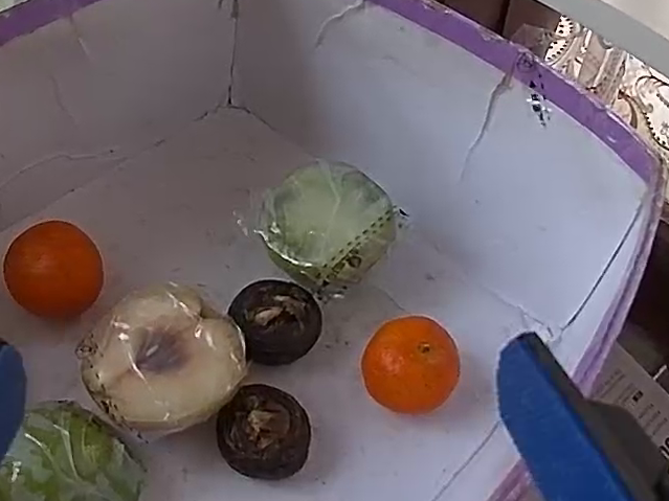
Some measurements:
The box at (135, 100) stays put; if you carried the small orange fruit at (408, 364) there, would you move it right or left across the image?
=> Left.
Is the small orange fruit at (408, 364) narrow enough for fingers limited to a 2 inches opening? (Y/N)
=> Y.
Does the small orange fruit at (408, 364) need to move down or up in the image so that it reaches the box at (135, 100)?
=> Up.
